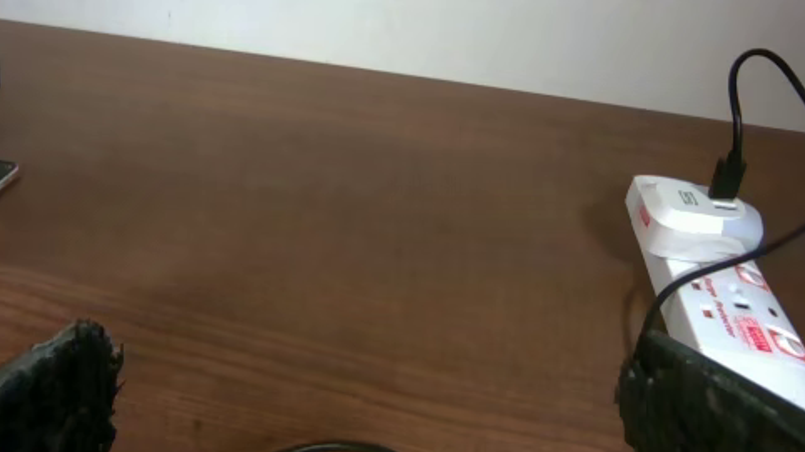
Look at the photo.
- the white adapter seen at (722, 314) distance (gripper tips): 29.2 cm
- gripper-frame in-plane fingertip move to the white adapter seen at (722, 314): right by 19.5 cm / down by 13.7 cm
